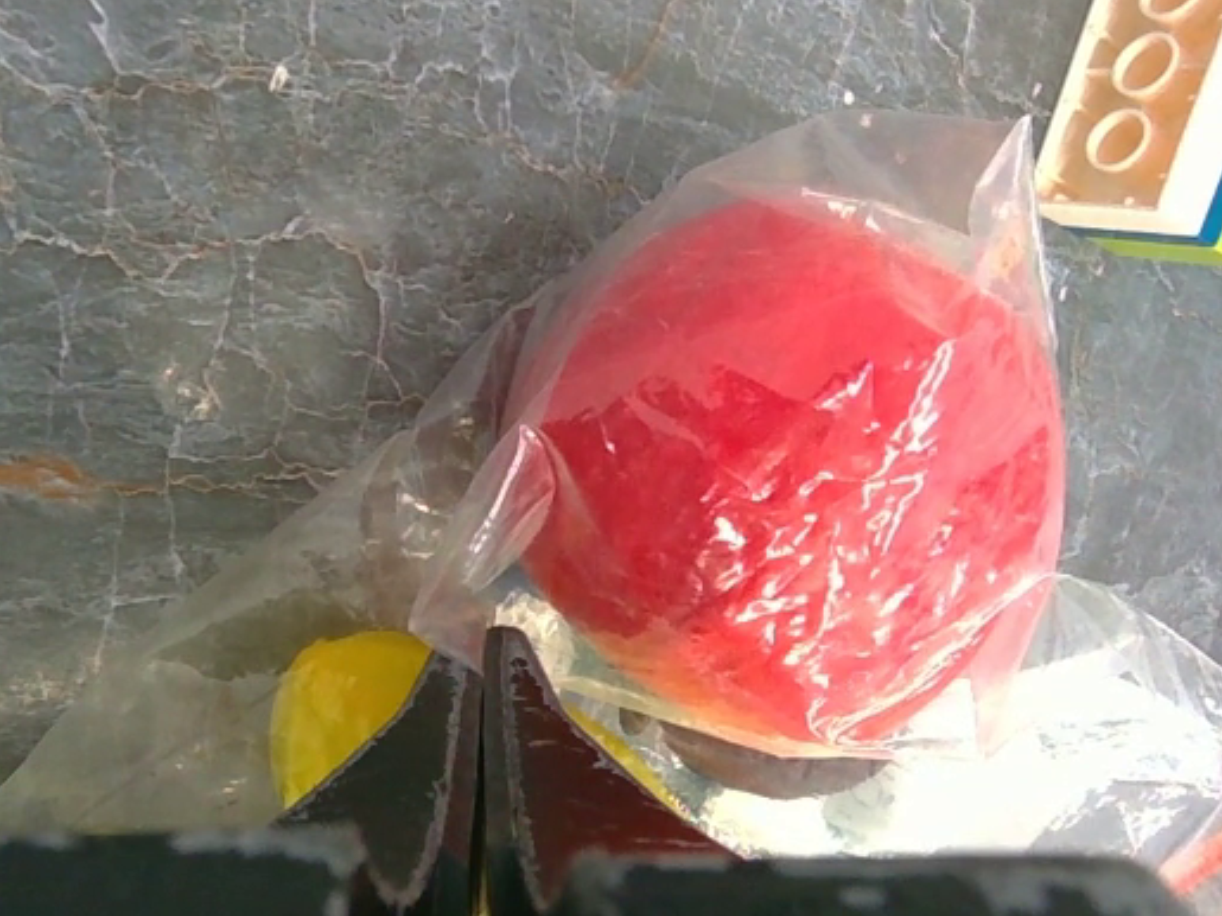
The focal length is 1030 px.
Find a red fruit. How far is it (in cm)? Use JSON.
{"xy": [793, 551], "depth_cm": 12.4}
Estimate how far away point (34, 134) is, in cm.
12.9
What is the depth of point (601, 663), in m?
0.136
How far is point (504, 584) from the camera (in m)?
0.139
